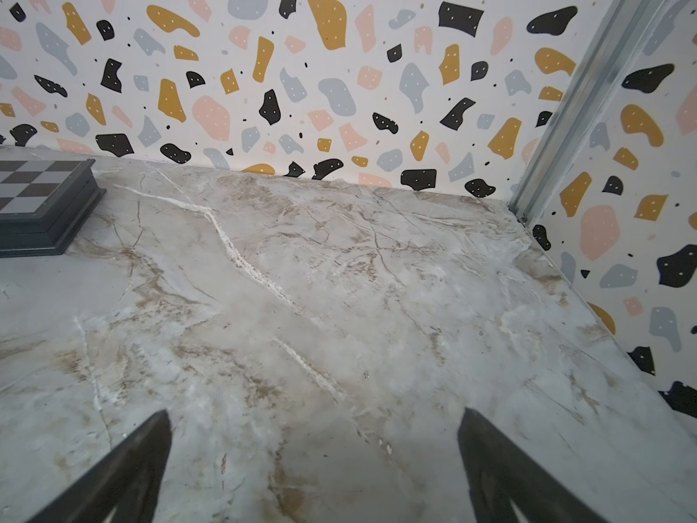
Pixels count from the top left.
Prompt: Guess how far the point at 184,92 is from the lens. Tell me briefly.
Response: Roughly 40.0 cm from the viewpoint.

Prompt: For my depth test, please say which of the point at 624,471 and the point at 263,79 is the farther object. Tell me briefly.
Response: The point at 263,79 is more distant.

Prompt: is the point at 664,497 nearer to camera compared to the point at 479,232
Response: Yes.

